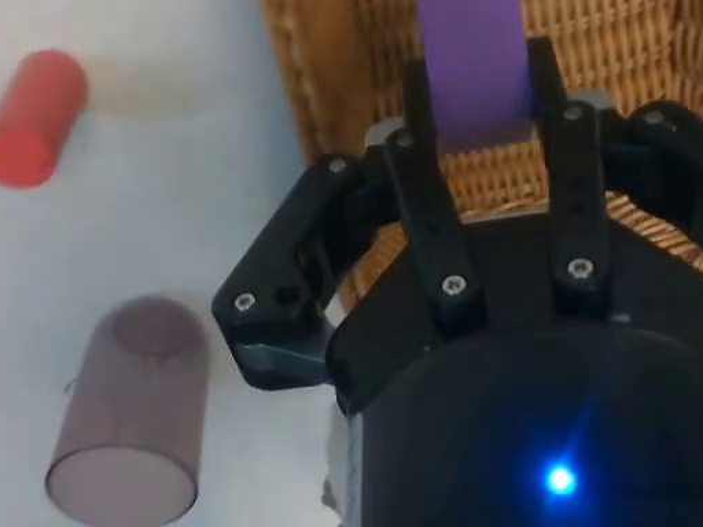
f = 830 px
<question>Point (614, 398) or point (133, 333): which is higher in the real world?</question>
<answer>Point (614, 398)</answer>
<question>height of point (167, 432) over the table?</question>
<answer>9.0 centimetres</answer>
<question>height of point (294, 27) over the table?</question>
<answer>6.9 centimetres</answer>
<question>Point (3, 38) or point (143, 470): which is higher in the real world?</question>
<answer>Point (143, 470)</answer>
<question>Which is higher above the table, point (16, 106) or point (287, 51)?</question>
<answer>Point (287, 51)</answer>
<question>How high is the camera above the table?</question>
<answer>33.2 centimetres</answer>
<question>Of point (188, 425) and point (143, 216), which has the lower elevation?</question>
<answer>Point (143, 216)</answer>
